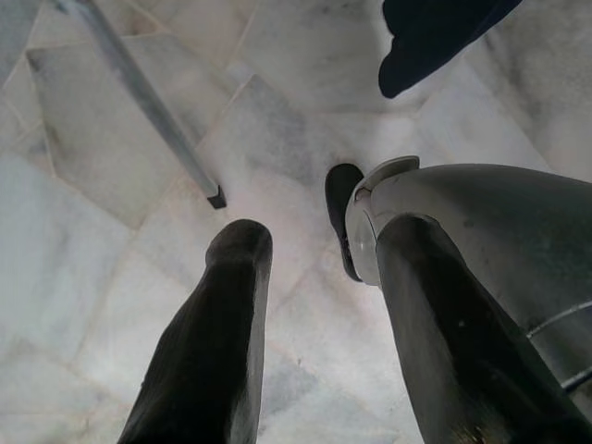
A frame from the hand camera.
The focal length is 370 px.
Which has the larger distance to the camera, the floor at pixel (x=110, y=278) or the surface at (x=433, y=300)?
1: the surface at (x=433, y=300)
2: the floor at pixel (x=110, y=278)
2
